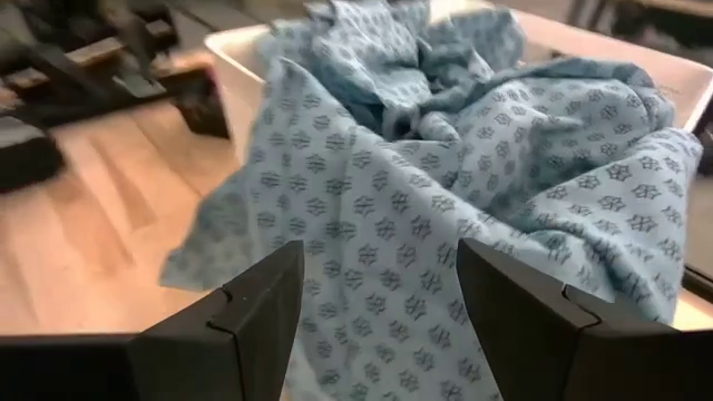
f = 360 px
camera-to-surface at [115, 222] distance: 42.8 centimeters
measured distance the surface at [281, 127] to the surface at [42, 168]: 43.9 centimeters
line length the surface at [99, 110] to the surface at [171, 302]: 40.5 centimeters
the surface at [470, 27] depth estimate: 40.0 centimeters
further back: the surface at [281, 127] or the surface at [171, 302]: the surface at [171, 302]
the surface at [99, 110]-the surface at [305, 138] closer to camera: the surface at [305, 138]
